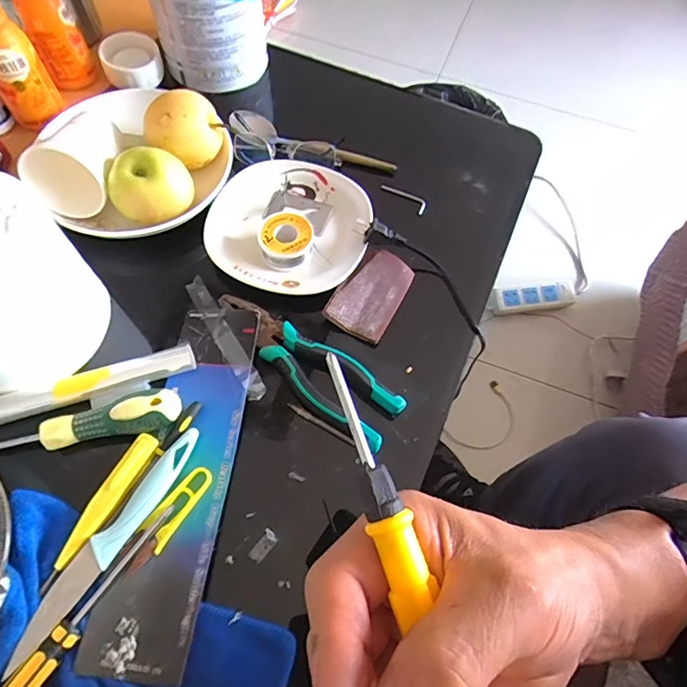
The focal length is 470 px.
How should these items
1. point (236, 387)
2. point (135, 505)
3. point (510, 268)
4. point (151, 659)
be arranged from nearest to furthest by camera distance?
point (151, 659) < point (135, 505) < point (236, 387) < point (510, 268)

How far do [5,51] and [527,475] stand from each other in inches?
26.48

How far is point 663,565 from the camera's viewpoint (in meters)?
0.197

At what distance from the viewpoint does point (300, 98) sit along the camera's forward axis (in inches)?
23.42

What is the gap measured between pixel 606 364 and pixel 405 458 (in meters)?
0.666

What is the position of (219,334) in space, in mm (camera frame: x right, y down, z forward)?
(-113, -8, 426)

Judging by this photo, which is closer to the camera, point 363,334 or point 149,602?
point 149,602

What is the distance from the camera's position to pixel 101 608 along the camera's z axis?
33.5cm

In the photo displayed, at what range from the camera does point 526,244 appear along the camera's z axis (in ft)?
3.746

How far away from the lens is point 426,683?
130 millimetres

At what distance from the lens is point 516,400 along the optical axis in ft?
2.914

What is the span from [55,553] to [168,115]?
1.275 feet

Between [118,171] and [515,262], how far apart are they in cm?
102.1

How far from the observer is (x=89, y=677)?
316 millimetres

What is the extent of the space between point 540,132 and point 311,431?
4.241ft

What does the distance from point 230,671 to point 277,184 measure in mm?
431

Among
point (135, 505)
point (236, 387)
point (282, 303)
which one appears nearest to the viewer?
point (135, 505)

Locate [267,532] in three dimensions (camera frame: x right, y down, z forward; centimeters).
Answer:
(-6.0, 14.8, 36.6)

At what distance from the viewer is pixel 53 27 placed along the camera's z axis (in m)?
0.482

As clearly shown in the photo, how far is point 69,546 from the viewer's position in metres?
0.347

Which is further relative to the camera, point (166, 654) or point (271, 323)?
point (271, 323)

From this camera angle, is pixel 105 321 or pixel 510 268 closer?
pixel 105 321

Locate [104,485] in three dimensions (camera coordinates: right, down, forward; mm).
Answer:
(-187, 112, 367)
